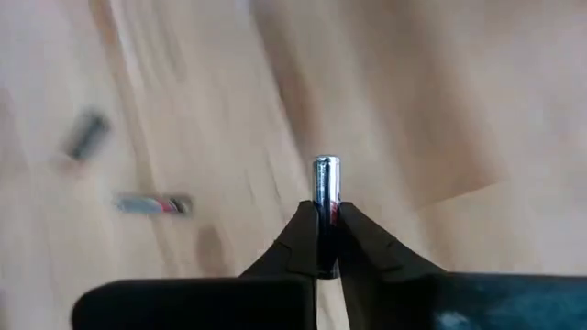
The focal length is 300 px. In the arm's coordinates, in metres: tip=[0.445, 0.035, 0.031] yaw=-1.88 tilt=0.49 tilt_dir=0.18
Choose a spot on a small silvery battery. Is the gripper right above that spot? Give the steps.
Small silvery battery: at (326, 177)
Going straight down, the gripper lands at: (340, 208)
Error right in the picture ≈ 0.002 m
Error up in the picture ≈ 0.014 m
Picture right, in the arm's axes = (cos(yaw), sin(yaw)) = (cos(-1.88), sin(-1.88)) = (-0.304, -0.953)
Picture up, in the arm's axes = (-sin(yaw), cos(yaw)) = (0.953, -0.304)
Move = error right · picture right + error up · picture up = 0.002 · (-0.304, -0.953) + 0.014 · (0.953, -0.304) = (0.013, -0.006) m
New position = tip + move = (0.445, 0.035) + (0.013, -0.006) = (0.458, 0.029) m
Distance to move = √(0.013² + (-0.006)²) = 0.014 m
Lined up (within 0.02 m)? 0.014 < 0.02, so yes
